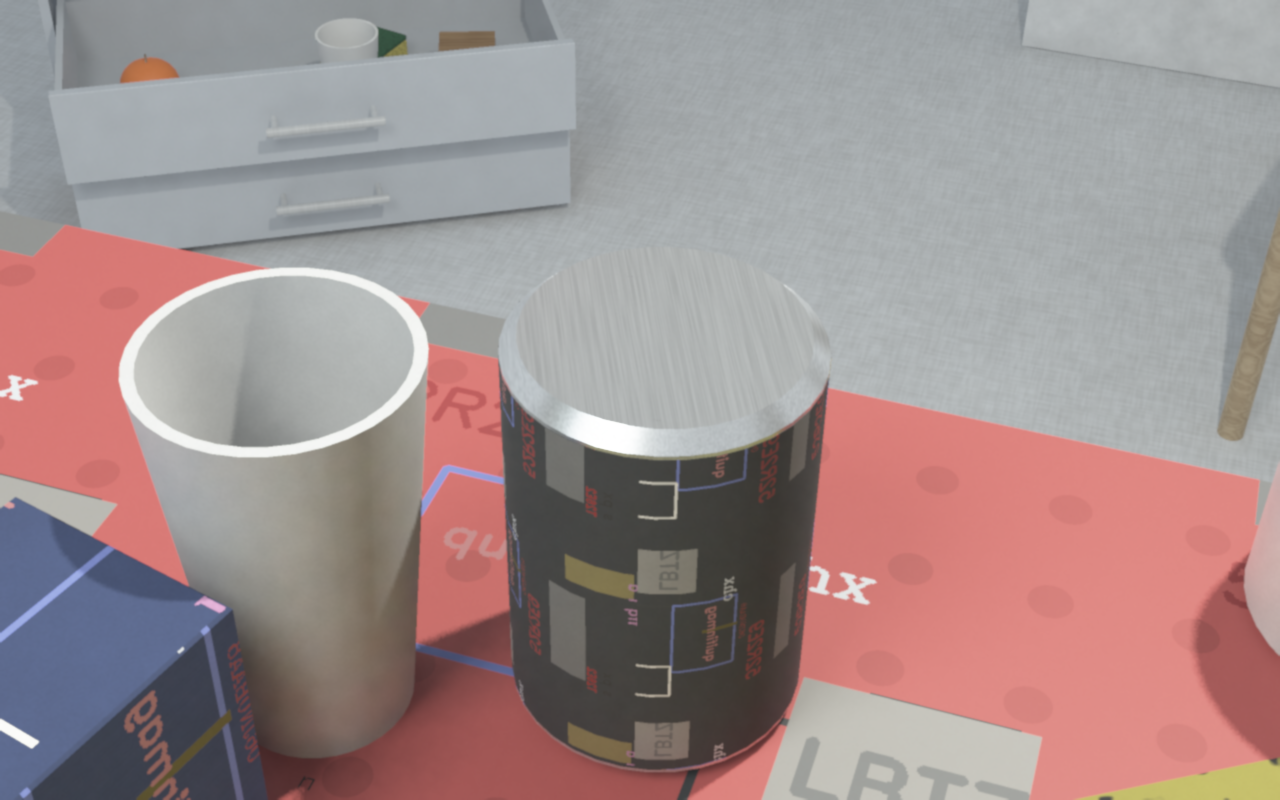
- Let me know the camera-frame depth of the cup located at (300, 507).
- 38.7 centimeters
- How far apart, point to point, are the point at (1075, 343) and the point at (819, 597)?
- 164.5 centimeters
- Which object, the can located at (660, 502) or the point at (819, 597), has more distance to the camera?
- The point at (819, 597)
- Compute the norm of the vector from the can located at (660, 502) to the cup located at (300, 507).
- 7.6 centimeters
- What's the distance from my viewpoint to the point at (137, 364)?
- 40.0 centimeters
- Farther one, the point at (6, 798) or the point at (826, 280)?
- The point at (826, 280)
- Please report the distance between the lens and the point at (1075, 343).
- 207.5 centimeters
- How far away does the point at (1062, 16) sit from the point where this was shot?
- 255.5 centimeters
